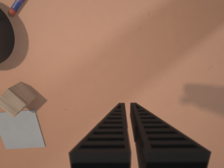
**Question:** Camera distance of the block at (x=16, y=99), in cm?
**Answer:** Estimated at 26.4 centimeters.

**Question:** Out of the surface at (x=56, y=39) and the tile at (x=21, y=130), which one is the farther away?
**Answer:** The tile at (x=21, y=130), by depth.

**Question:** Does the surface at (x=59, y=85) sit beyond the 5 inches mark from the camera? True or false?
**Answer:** true

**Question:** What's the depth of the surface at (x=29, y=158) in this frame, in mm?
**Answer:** Estimated at 353 millimeters.

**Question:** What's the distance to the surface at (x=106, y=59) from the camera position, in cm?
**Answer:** I'd estimate 27.3 centimeters.

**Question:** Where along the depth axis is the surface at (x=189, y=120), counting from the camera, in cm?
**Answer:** Approximately 30.5 centimeters.

